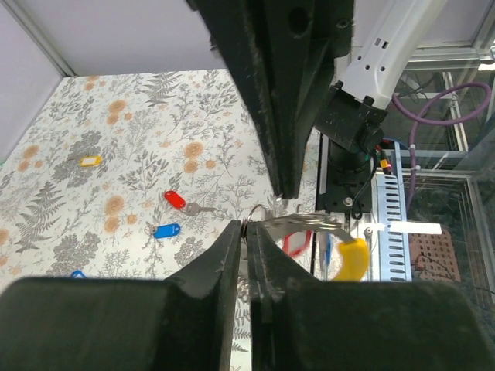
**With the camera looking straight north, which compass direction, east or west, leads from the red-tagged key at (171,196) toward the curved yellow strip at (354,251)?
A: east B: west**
A

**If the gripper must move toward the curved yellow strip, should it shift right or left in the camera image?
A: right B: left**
A

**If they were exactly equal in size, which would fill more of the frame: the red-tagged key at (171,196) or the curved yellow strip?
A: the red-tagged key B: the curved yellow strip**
B

